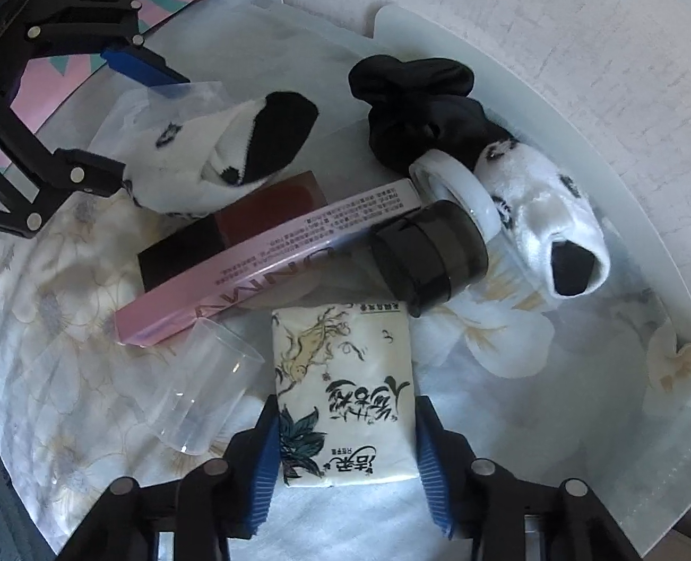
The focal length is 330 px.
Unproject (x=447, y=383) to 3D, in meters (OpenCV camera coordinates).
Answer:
(0.045, 0.045, 0.134)

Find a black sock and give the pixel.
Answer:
(415, 114)

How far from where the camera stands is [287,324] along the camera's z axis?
114mm

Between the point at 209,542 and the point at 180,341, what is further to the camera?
the point at 180,341

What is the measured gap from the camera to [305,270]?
0.477 feet

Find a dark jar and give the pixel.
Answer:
(429, 257)

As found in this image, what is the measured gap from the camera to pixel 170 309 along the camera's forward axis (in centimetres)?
12.8

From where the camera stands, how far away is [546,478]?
11.9 centimetres

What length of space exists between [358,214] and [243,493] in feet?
0.36

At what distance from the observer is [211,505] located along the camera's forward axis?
2.22 inches

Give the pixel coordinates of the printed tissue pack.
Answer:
(344, 395)

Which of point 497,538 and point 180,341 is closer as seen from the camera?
point 497,538

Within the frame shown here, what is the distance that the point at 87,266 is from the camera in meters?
0.15

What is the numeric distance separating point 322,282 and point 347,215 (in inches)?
1.28

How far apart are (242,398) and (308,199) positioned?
0.10 m

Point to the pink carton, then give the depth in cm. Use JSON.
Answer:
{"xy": [267, 263], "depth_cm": 13.1}

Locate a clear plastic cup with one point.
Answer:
[211,385]

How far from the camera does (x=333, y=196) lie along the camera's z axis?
0.16 m

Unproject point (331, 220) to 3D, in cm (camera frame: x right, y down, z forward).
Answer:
(-0.6, -2.5, 13.5)

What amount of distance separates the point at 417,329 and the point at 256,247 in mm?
77

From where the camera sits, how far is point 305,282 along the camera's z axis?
148 mm
